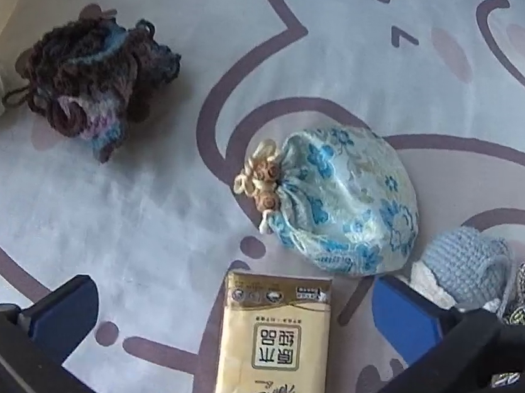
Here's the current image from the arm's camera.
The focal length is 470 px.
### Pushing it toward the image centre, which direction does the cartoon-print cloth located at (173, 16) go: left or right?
right

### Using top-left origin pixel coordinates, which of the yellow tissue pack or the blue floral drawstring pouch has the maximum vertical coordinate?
the yellow tissue pack

